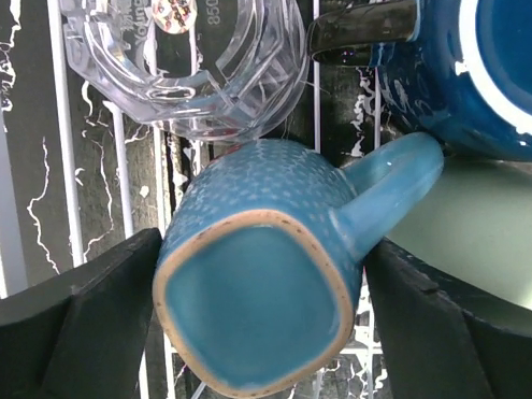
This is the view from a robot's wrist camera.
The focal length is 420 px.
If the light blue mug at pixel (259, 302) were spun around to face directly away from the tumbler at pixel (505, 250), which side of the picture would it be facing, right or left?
left

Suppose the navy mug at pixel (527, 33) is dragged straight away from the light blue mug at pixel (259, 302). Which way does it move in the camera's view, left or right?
right

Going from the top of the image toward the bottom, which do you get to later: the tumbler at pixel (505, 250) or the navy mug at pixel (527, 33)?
the tumbler

